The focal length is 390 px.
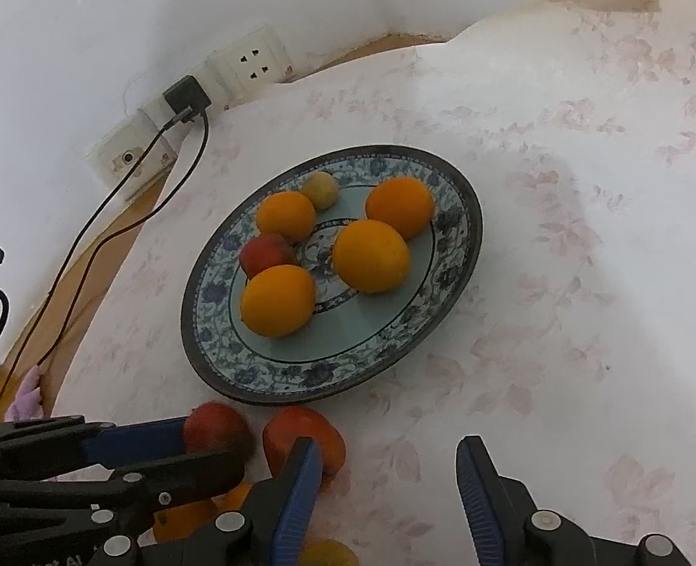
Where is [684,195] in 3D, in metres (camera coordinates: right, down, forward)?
(0.188, -0.061, 0.159)

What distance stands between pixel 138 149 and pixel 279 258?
0.35m

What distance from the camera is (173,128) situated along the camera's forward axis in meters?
0.43

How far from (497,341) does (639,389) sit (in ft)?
0.21

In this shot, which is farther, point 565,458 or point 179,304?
point 179,304

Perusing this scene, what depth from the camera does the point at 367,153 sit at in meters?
0.25

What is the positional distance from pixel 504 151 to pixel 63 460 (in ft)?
0.99

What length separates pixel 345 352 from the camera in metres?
0.17

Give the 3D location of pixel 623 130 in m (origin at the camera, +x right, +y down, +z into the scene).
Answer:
(0.182, -0.115, 0.207)

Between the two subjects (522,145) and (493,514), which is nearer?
(493,514)

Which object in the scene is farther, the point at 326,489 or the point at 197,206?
the point at 197,206

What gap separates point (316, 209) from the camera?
241 millimetres

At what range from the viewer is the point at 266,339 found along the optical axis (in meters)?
0.20

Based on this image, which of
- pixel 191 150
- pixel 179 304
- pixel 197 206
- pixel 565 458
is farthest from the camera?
pixel 191 150

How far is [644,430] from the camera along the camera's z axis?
0.11 m

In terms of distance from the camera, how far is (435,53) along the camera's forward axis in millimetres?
344

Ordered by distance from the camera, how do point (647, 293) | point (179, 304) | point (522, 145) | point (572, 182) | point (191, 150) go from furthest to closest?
point (191, 150) → point (179, 304) → point (522, 145) → point (572, 182) → point (647, 293)

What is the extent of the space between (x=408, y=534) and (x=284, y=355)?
0.10m

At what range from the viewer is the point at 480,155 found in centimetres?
23.6

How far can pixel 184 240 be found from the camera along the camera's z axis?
314 mm

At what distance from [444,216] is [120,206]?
42.3cm

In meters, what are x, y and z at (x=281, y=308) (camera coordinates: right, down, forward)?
(-0.030, 0.011, 0.176)

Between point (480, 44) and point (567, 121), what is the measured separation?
14.4 cm
